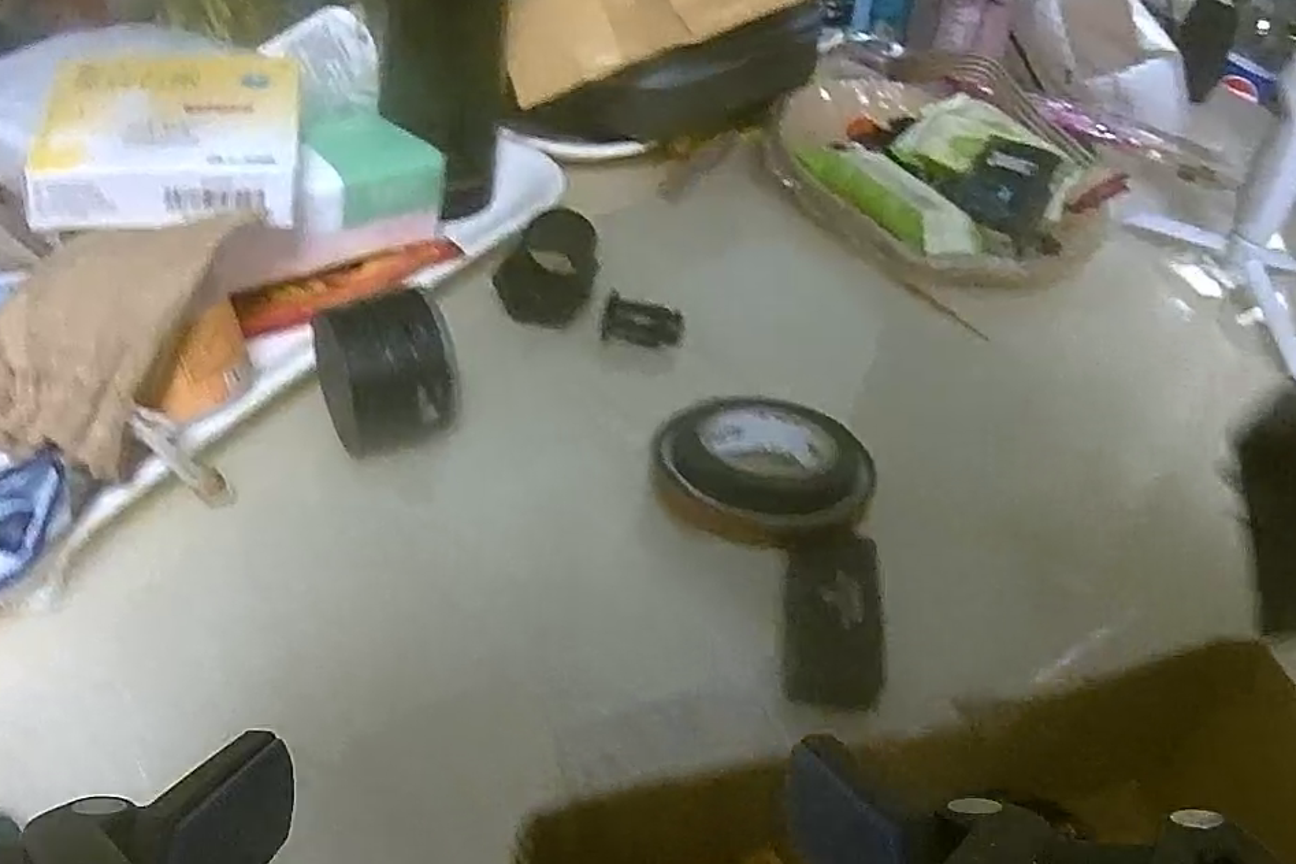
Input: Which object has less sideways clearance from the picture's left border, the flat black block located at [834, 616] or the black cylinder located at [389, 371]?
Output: the black cylinder
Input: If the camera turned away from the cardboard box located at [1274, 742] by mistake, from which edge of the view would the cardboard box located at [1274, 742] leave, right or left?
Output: right
